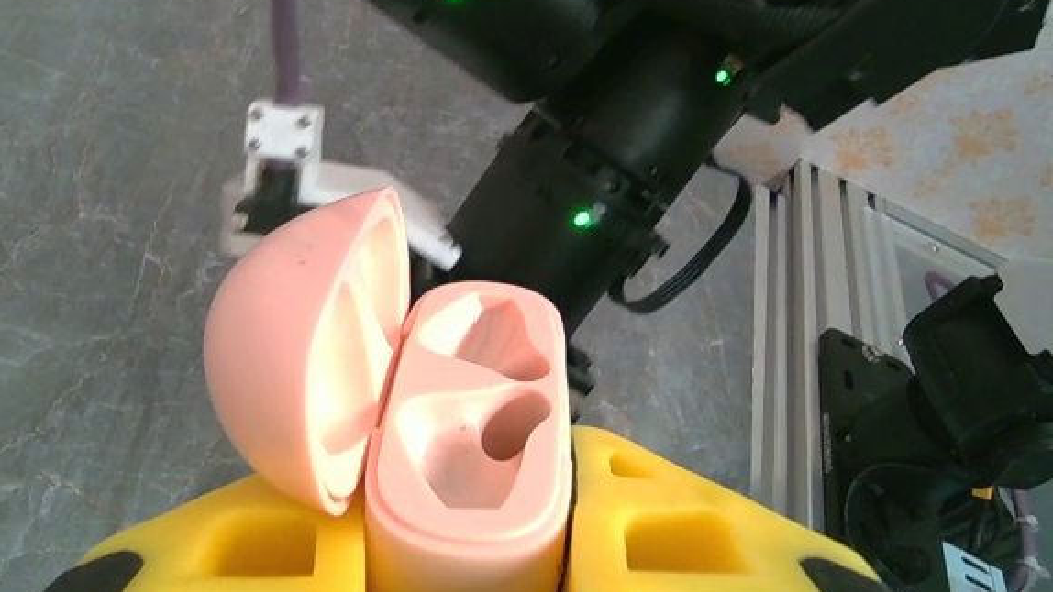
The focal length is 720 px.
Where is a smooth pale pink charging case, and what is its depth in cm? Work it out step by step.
Position in the image: (459, 459)
Endpoints: (277, 230), (556, 580)
Size in the image = sqrt((556 - 277)^2 + (580 - 230)^2) = 448 px
Physical size ≈ 4.5 cm
Distance = focal length * physical size / size in the image = 720 * 4.5 / 448 = 7.2 cm
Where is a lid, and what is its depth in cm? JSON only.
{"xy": [305, 317], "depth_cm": 6.6}
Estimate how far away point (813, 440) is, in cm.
45.4
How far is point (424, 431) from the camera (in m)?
0.076
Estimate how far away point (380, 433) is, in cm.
7.3
